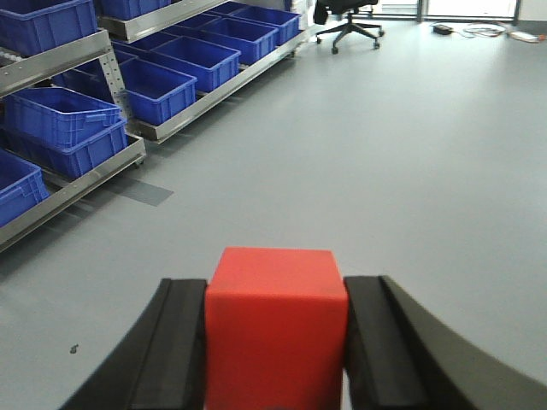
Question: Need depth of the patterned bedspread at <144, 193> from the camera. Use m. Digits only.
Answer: not in frame

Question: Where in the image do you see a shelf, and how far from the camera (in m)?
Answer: <53, 58>, 1.5 m

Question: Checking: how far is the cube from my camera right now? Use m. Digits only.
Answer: 0.1

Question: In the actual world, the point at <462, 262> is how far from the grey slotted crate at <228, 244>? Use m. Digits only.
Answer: not in frame

